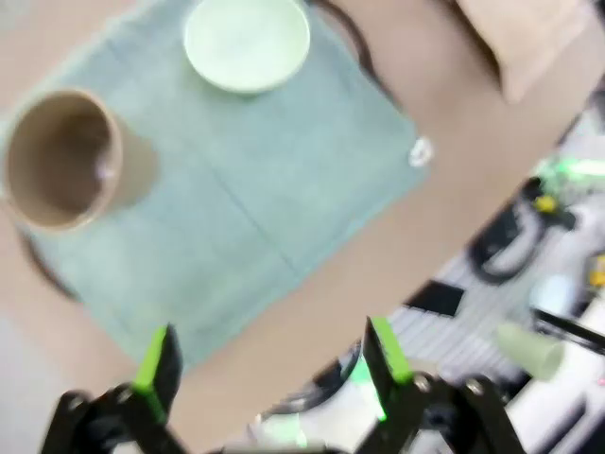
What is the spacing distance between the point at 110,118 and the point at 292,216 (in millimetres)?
215

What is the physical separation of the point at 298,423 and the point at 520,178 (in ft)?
1.774

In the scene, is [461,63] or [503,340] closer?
[461,63]

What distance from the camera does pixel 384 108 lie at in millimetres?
344

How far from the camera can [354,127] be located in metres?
0.352

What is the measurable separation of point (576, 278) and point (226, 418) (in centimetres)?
87.1

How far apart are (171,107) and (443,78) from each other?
323mm

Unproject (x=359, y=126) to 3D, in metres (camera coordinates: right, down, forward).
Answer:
(0.069, -0.116, 0.352)

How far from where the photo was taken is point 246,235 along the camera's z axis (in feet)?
1.140

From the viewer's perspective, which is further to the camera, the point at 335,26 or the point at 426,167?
the point at 426,167

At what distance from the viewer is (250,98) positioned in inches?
12.90

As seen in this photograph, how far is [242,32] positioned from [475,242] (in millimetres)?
519

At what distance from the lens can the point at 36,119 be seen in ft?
0.559

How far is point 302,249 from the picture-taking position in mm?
365

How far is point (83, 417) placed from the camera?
0.250ft

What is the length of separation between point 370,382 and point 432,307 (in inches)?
6.84

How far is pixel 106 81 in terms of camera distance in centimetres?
29.1

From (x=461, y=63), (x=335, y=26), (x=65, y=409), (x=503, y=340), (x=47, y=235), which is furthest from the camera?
(x=503, y=340)

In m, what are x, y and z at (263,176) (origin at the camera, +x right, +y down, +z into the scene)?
(-0.033, -0.058, 0.343)

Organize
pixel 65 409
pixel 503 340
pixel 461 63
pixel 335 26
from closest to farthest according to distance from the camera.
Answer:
pixel 65 409 → pixel 335 26 → pixel 461 63 → pixel 503 340

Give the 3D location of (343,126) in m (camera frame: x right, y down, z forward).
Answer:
(0.051, -0.115, 0.351)

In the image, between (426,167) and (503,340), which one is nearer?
(426,167)

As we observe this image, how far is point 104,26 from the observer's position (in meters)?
0.287
